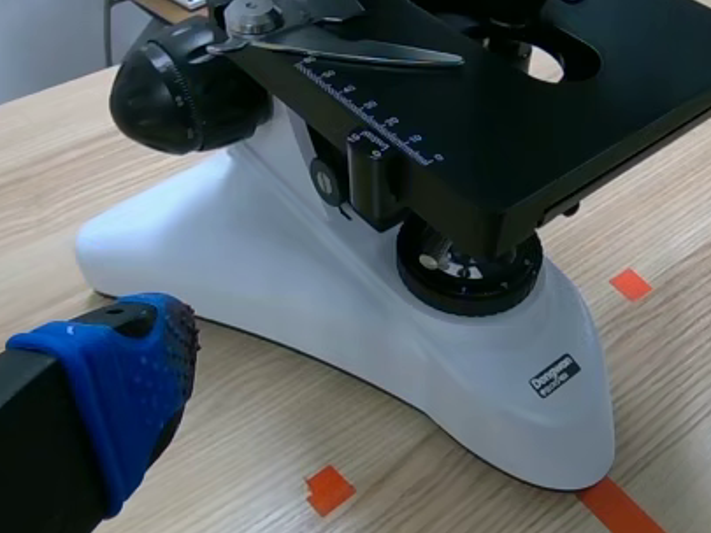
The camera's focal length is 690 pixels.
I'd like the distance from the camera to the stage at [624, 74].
8.8in
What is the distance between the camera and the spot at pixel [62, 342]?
3.5in
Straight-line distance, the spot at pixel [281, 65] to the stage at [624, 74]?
4.5in
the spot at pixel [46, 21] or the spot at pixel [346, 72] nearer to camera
The spot at pixel [346, 72]
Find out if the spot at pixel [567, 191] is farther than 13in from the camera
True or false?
False
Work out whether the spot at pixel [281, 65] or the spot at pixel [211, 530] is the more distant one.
The spot at pixel [211, 530]
